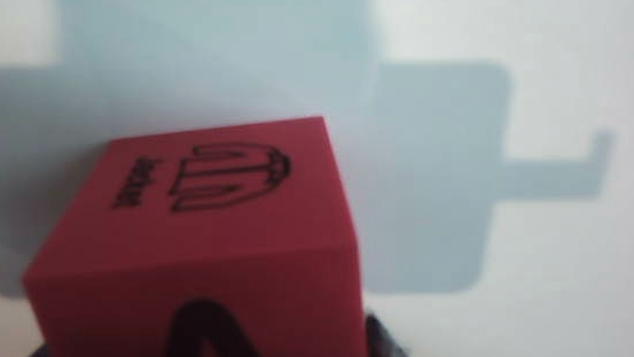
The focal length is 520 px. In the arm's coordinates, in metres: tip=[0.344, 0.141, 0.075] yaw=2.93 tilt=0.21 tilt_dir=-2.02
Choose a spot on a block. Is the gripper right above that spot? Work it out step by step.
Block: pixel (194, 274)
Going straight down, the gripper lands at: (224, 326)
Error right in the picture ≈ -0.004 m
Error up in the picture ≈ 0.019 m
Picture right, in the arm's axes = (cos(yaw), sin(yaw)) = (cos(2.93), sin(2.93)) = (-0.978, 0.210)
Picture up, in the arm's axes = (-sin(yaw), cos(yaw)) = (-0.210, -0.978)
Move = error right · picture right + error up · picture up = -0.004 · (-0.978, 0.210) + 0.019 · (-0.210, -0.978) = (0.000, -0.019) m
Goal = tip + move = (0.344, 0.141) + (0.000, -0.019) = (0.344, 0.122) m
Distance to move = √(0.000² + (-0.019)²) = 0.019 m
Lined up (within 0.02 m)? 0.019 < 0.02, so yes
